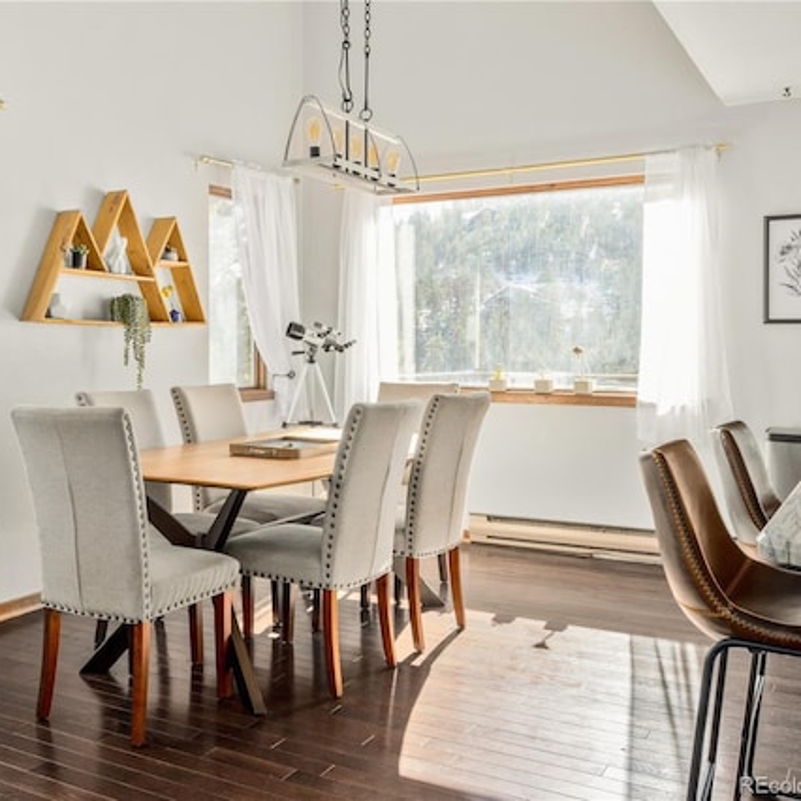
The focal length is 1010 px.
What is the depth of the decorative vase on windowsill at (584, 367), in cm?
586.3
